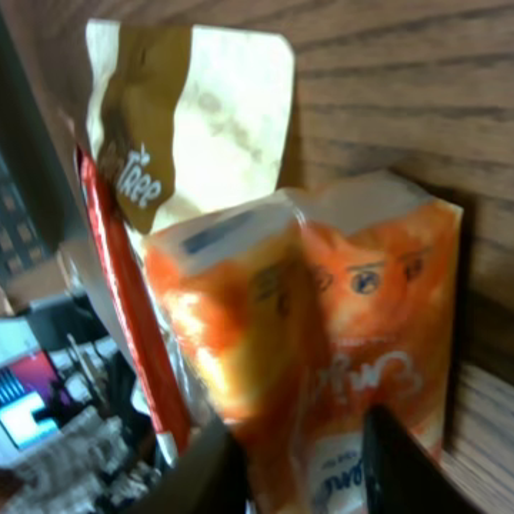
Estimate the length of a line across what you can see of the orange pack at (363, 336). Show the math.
Real span ≈ 4.6 cm
Edges: (207, 389), (452, 307)
Span in pixels = √((452 − 207)² + (389 − 307)²) = 258 px
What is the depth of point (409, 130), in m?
0.085
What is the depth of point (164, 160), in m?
0.146
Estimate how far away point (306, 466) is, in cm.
8.3
